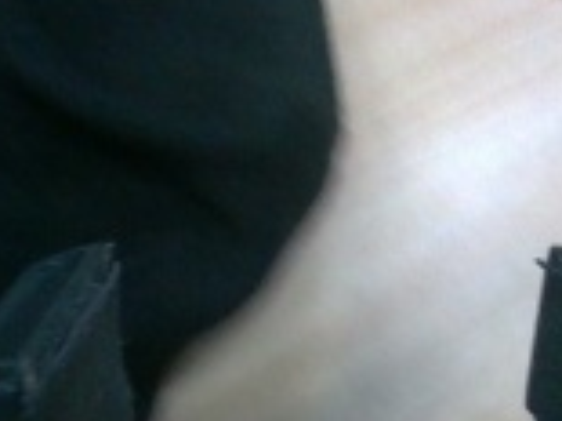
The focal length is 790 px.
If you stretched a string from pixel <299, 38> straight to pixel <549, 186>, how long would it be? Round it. 3 inches
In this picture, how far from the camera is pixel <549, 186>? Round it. 9 inches
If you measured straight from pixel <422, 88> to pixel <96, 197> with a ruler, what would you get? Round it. 4 inches
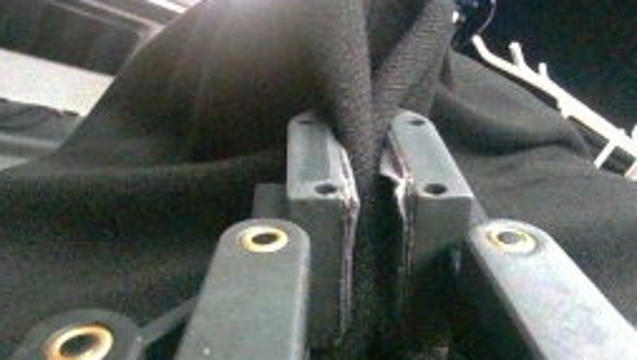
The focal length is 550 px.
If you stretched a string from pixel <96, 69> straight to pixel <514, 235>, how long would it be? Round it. 83 inches
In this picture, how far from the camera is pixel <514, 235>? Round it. 3 inches
